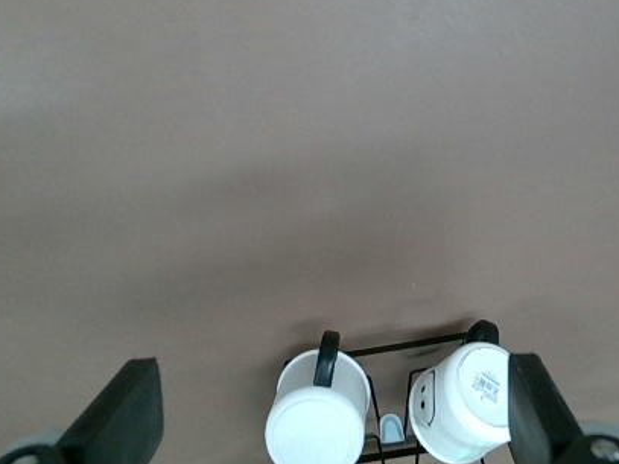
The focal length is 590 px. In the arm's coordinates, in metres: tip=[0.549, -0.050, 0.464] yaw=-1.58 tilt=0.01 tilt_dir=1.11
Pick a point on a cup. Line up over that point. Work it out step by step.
Cup: at (315, 423)
Where the gripper would land: (363, 157)
Offset right in the picture ≈ -0.042 m
Offset up in the picture ≈ -0.216 m
Picture right, in the arm's axes = (cos(yaw), sin(yaw)) = (cos(-1.58), sin(-1.58)) = (-0.009, -1.000)
Picture up, in the arm's axes = (-sin(yaw), cos(yaw)) = (1.000, -0.009)
Move = offset right × picture right + offset up × picture up = -0.042 × (-0.009, -1.000) + (-0.216) × (1.000, -0.009) = (-0.216, 0.044) m
New position = tip + move = (0.549, -0.050) + (-0.216, 0.044) = (0.333, -0.006) m
Distance to move = √((-0.216)² + 0.044²) = 0.220 m
Lined up to begin with (within 0.02 m)? 0.220 ≥ 0.02, so no
